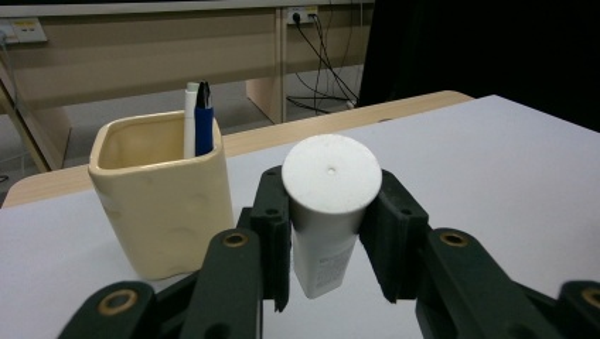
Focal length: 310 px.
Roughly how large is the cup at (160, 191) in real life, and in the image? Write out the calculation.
Physical size ~ 13.0 cm
Opposite edges: (148, 114), (175, 275)
Size in pixels = sqrt((175 - 148)**2 + (275 - 114)**2) = 163 px
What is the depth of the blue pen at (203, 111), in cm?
20.7
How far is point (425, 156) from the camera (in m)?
0.418
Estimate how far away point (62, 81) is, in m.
1.317
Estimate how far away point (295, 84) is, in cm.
217.9
